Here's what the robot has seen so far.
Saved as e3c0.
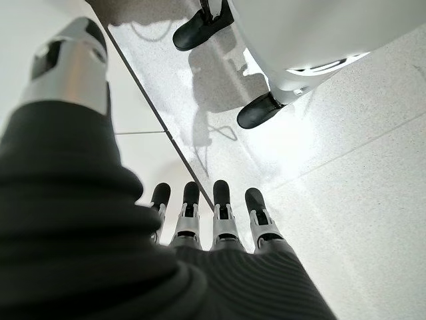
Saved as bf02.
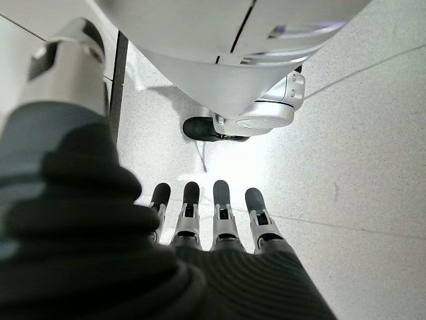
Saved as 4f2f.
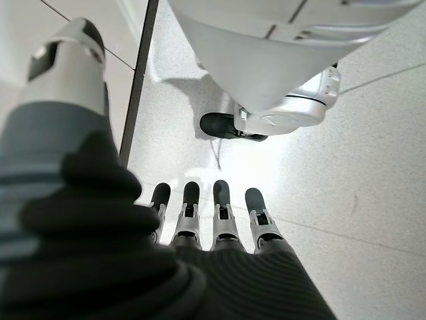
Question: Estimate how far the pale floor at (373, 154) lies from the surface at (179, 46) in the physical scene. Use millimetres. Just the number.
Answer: 594

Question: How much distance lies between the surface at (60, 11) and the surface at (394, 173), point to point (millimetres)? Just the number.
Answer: 814

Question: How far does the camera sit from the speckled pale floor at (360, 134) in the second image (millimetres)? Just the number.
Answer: 612

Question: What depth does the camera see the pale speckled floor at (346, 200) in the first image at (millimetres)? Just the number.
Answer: 504

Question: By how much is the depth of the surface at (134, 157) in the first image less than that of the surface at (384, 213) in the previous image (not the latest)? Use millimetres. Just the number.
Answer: 252

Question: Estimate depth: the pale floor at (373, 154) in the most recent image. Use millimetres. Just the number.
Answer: 582

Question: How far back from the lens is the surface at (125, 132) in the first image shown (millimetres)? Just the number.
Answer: 367

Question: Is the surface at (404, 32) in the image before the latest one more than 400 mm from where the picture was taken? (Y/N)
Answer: Y

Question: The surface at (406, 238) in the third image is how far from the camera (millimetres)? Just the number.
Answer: 573

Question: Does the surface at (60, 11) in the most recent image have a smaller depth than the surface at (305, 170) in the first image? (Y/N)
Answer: Y

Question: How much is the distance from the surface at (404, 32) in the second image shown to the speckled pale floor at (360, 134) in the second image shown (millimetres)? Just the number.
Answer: 327

